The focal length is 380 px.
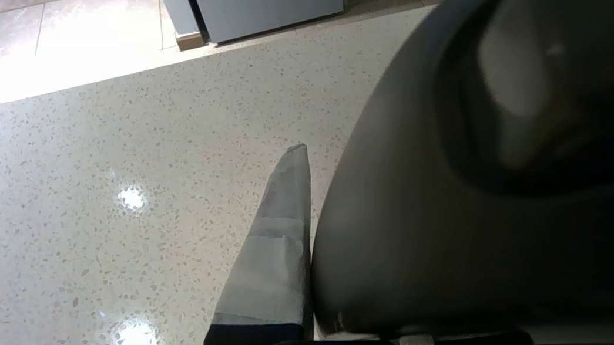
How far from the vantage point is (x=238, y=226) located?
300 millimetres

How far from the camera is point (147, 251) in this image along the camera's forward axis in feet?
0.971

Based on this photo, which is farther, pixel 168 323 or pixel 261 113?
pixel 261 113

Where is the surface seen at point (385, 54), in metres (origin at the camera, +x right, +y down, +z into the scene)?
(0.078, -0.119, 0.385)

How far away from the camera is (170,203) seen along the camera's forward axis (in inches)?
12.43

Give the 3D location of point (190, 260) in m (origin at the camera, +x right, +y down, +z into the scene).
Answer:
(-0.089, 0.067, 0.289)

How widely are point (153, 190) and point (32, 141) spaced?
0.145 m

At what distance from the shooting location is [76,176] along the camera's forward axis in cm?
33.8

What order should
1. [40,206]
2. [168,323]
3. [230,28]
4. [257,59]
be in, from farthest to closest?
1. [230,28]
2. [257,59]
3. [40,206]
4. [168,323]

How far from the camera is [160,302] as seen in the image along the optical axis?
0.902ft

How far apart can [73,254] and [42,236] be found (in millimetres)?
37

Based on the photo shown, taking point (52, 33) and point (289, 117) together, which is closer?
point (289, 117)

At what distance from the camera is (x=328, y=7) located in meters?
1.638

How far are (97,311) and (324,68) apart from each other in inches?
11.20

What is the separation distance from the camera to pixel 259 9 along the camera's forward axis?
1583 millimetres

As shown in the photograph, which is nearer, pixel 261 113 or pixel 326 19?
pixel 261 113

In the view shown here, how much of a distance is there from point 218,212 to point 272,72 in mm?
156

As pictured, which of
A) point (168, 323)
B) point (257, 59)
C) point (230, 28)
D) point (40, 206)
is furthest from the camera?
point (230, 28)

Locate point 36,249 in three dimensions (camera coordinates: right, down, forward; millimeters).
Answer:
(-218, 62, 306)

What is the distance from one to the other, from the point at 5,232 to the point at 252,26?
1.501 m

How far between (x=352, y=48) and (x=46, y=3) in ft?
7.537

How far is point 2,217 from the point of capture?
1.061 feet

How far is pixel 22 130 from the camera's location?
1.224 ft
